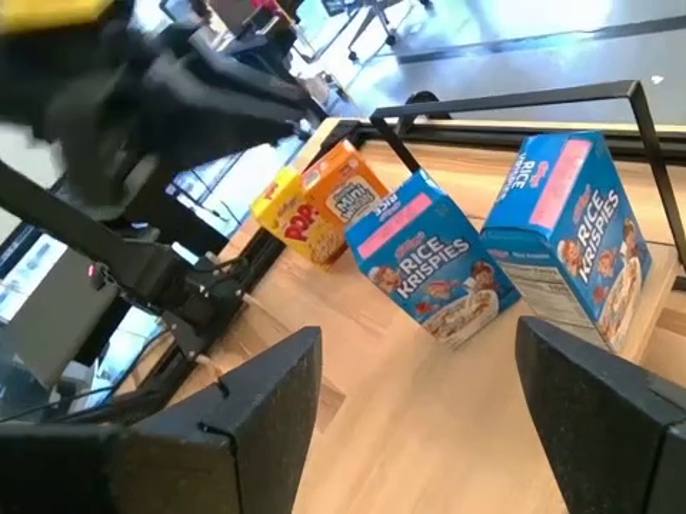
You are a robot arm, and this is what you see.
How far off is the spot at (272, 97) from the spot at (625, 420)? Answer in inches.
11.0 inches
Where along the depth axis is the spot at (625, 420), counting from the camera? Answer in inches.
2.5 inches
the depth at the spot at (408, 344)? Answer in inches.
15.6 inches
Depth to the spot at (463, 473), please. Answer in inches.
11.8 inches
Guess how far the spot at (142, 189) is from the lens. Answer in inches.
39.2 inches
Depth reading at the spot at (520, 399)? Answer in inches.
11.9 inches
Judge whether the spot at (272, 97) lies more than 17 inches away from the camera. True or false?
False
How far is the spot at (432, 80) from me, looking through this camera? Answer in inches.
104.8 inches
